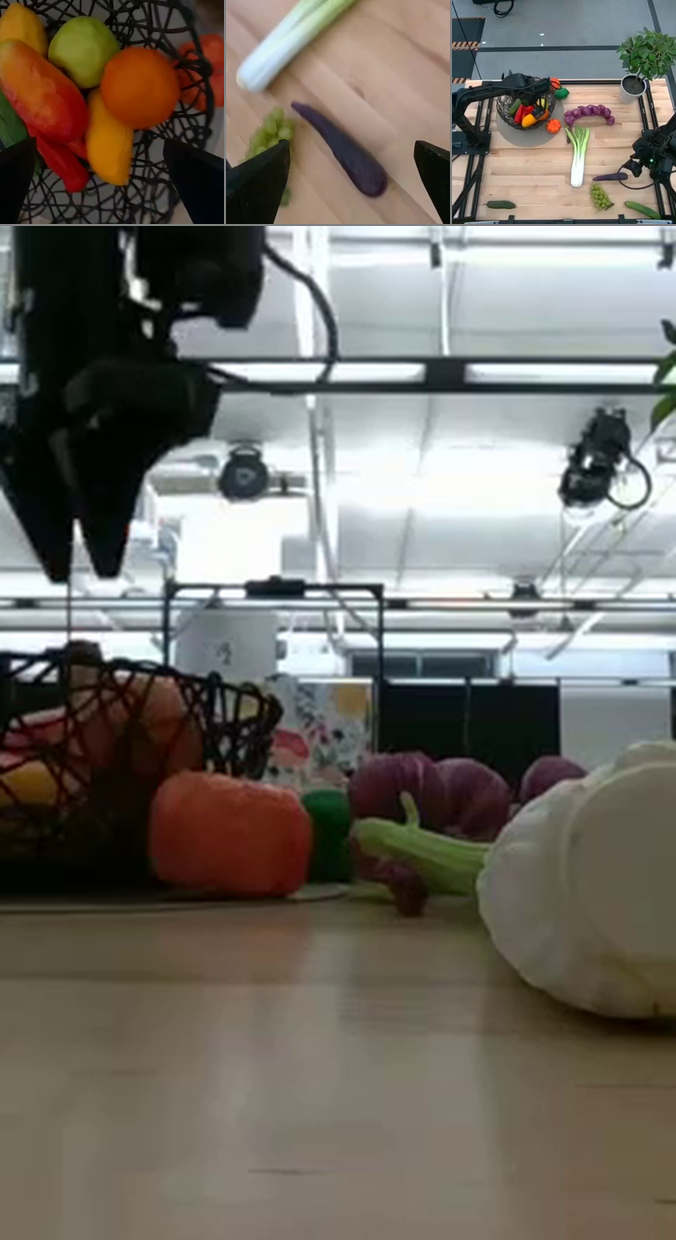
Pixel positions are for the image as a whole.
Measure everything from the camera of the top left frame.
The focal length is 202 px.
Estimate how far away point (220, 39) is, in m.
0.201
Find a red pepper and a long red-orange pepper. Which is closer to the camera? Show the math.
Red pepper: at (63, 163), depth: about 23.7 cm
Long red-orange pepper: at (41, 93), depth: about 18.8 cm
Comparison: 18.8 < 23.7
Answer: long red-orange pepper
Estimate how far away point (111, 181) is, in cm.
22.8
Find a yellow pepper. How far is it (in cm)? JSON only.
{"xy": [107, 144], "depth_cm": 21.4}
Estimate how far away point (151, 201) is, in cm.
29.1
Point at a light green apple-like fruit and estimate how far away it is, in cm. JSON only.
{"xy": [84, 50], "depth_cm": 19.3}
